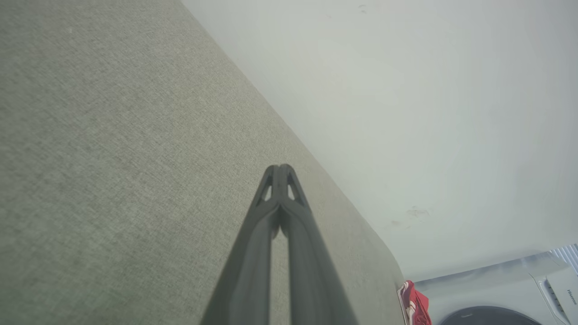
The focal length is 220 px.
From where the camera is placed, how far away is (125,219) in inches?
5.83

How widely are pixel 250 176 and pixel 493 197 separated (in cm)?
91.4

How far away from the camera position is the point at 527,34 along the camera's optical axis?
48.0 centimetres

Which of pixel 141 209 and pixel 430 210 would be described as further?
pixel 430 210

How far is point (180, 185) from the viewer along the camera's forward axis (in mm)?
190

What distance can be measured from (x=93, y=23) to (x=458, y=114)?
2.547 feet

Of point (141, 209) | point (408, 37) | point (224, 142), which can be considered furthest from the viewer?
point (408, 37)

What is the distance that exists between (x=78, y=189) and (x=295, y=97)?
56.9cm

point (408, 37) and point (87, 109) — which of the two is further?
point (408, 37)

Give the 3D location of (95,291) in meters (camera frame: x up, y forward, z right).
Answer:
(-0.080, 0.122, -0.113)

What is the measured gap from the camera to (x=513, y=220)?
797mm

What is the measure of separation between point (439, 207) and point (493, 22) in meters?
0.604

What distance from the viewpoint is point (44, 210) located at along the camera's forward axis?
11.8 centimetres

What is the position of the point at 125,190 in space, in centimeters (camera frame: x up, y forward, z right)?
(-2.6, 15.5, -11.7)

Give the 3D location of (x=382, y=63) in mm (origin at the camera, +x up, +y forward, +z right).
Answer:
(233, 567, 238)

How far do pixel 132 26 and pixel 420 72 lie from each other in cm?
60.9

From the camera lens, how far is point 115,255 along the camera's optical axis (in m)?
0.136

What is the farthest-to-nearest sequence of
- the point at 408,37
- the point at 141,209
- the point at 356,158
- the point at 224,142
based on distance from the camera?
the point at 356,158, the point at 408,37, the point at 224,142, the point at 141,209

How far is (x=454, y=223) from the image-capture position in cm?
84.8

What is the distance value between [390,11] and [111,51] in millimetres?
552

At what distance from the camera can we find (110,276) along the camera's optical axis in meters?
0.130

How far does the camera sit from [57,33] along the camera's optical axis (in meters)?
0.166

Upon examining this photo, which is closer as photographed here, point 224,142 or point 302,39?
point 224,142
